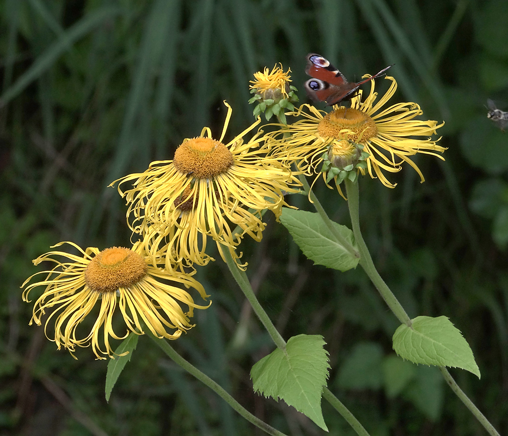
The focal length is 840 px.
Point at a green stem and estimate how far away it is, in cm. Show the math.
Position in the image: (367, 255)
Opposite edges: (344, 180), (408, 326)
Size in the image = √((408 − 344)² + (326 − 180)²) = 159 px
Actual size ≈ 7.1 cm
Depth = focal length × actual size ÷ size in the image = 840 × 7.1 ÷ 159 = 37.5 cm
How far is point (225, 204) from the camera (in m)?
0.37
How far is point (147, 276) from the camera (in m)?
0.39
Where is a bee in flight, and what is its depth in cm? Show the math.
Position in the image: (497, 115)
Opposite edges: (487, 100), (505, 126)
Size in the image = √((505 − 487)² + (126 − 100)²) = 32 px
Actual size ≈ 1.6 cm
Depth = focal length × actual size ÷ size in the image = 840 × 1.6 ÷ 32 = 42.0 cm
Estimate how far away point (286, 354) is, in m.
0.37
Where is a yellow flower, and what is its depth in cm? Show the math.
Position in the image: (109, 294)
Opposite edges: (23, 294), (207, 306)
Size in the image = √((207 − 23)² + (306 − 294)²) = 184 px
Actual size ≈ 8.4 cm
Depth = focal length × actual size ÷ size in the image = 840 × 8.4 ÷ 184 = 38.3 cm
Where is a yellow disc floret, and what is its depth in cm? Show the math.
Position in the image: (115, 270)
Opposite edges: (85, 278), (145, 262)
Size in the image = √((145 − 85)² + (278 − 262)²) = 62 px
Actual size ≈ 2.8 cm
Depth = focal length × actual size ÷ size in the image = 840 × 2.8 ÷ 62 = 37.9 cm
